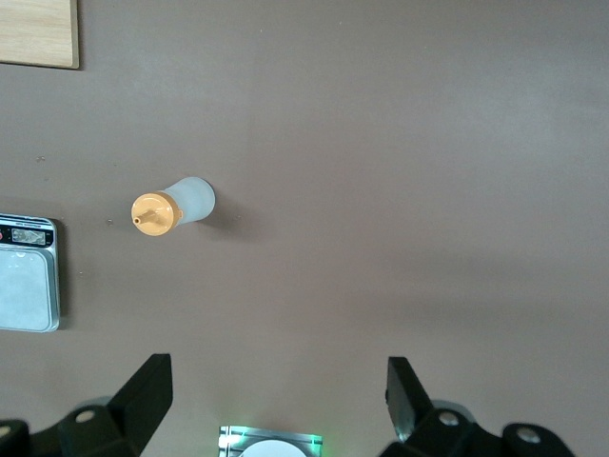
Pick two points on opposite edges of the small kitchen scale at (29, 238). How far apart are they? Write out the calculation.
True span ~ 19.6 cm
Edge pixels: (29, 216), (29, 330)
Span in pixels = 330 - 216 = 114 px
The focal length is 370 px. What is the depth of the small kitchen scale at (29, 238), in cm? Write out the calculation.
Distance from the camera = focal length * true span / span in pixels = 370 * 19.6 / 114 = 63.6 cm
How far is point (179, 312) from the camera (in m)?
0.650
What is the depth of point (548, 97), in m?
0.557
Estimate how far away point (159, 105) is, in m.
0.576
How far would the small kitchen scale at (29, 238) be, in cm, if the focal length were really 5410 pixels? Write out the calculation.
Distance from the camera = focal length * true span / span in pixels = 5410 * 19.6 / 114 = 930.1 cm
